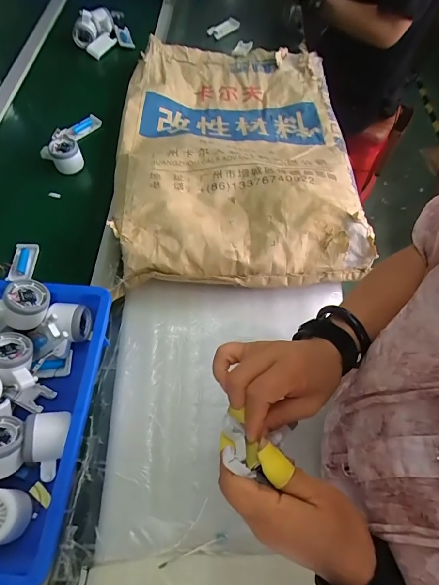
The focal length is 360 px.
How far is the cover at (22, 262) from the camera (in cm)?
65.1
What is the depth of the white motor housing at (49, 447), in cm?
46.8
